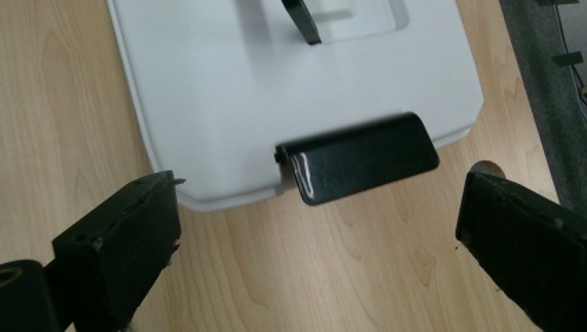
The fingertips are 17 cm off the table.
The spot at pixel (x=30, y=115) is 0 cm above the table.
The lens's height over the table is 28 cm.
